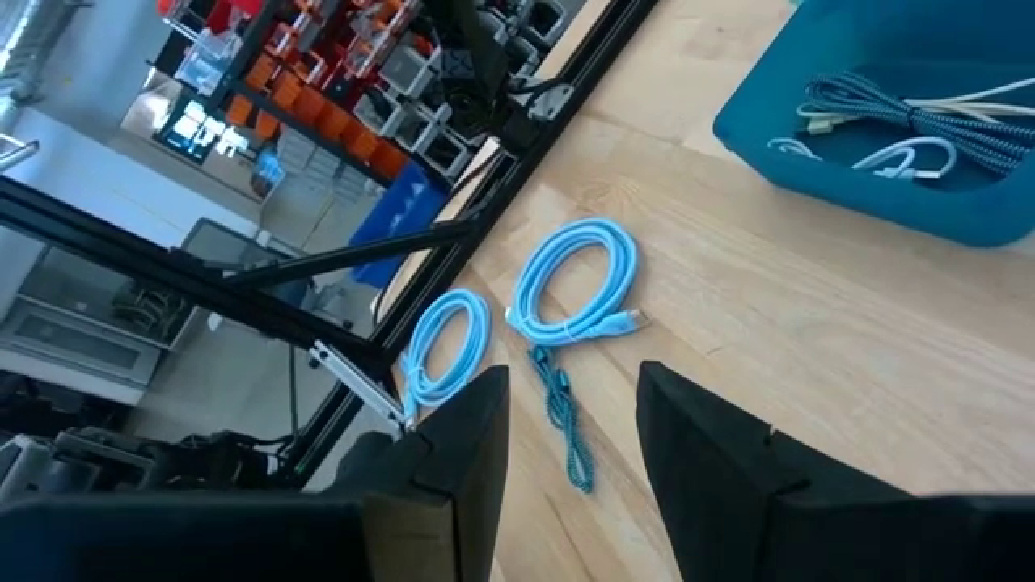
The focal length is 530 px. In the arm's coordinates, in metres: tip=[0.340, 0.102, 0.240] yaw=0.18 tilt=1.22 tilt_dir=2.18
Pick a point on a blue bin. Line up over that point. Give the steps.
Blue bin: pixel (935, 47)
Spot straight below the gripper: (952, 558)
Gap right in the image: about 0.117 m (as if seen from straight overhead; perspective puts the point's pixel left of the landing spot)
Gap up in the image: about 0.275 m
Image right, in the arm's axes = (cos(yaw), sin(yaw)) = (cos(0.18), sin(0.18)) = (0.984, 0.179)
Image up, in the arm's axes = (-sin(yaw), cos(yaw)) = (-0.179, 0.984)
Move = gap right * image right + gap up * image up = 0.117 * (0.984, 0.179) + 0.275 * (-0.179, 0.984) = (0.066, 0.292) m
Goal = tip + move = (0.340, 0.102) + (0.066, 0.292) = (0.406, 0.394) m
Length of the move = sqrt(0.066^2 + 0.292^2) = 0.299 m
Lined up before moving (within 0.02 m)? 0.299 >= 0.02, so no
